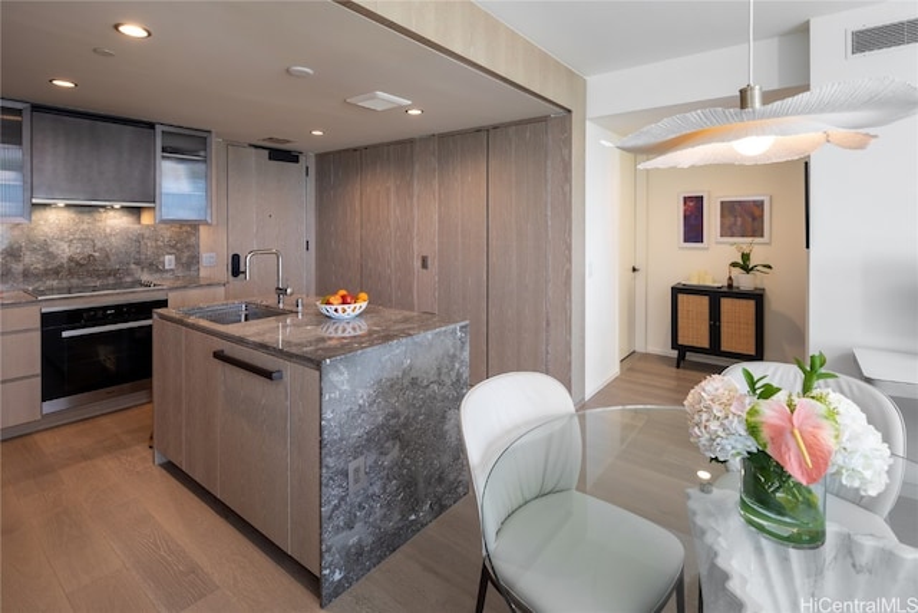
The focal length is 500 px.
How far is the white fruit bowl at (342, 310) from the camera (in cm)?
254.1
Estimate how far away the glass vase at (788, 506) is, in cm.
117.4
